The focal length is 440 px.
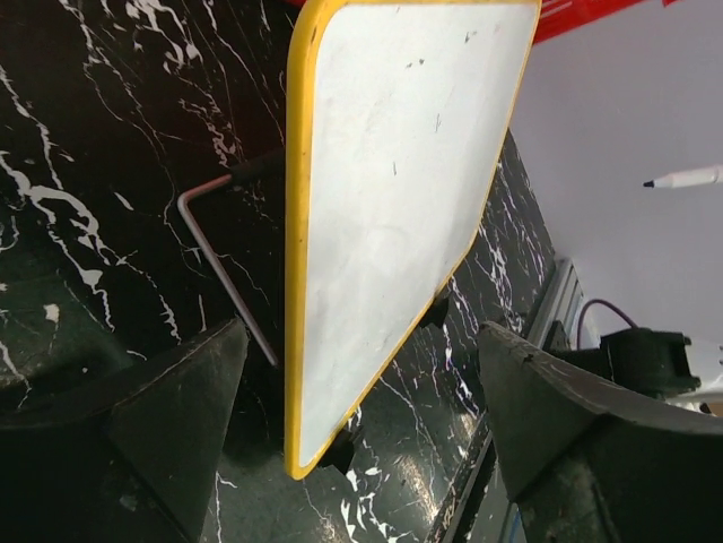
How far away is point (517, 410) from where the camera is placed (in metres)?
0.105

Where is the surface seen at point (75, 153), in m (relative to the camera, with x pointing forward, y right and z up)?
(0.191, -0.127, 0.054)

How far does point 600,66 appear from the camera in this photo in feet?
2.160

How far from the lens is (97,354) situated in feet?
0.593

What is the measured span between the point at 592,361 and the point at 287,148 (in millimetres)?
537

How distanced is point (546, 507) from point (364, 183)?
11.2 centimetres

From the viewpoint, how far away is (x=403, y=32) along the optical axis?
0.472 ft

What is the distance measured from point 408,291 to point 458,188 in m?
0.081

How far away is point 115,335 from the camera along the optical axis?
0.188 m

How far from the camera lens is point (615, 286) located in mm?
792

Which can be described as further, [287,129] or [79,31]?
[79,31]

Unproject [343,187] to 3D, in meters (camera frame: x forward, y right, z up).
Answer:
(0.144, -0.006, 0.029)

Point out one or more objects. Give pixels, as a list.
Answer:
- bent wire (211, 257)

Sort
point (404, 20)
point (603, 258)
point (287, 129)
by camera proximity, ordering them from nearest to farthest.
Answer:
point (287, 129), point (404, 20), point (603, 258)

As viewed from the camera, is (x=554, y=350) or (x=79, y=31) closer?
(x=79, y=31)

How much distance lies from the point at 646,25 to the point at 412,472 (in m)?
0.682

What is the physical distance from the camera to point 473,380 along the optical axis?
42.8cm

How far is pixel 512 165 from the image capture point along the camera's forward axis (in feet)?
2.231
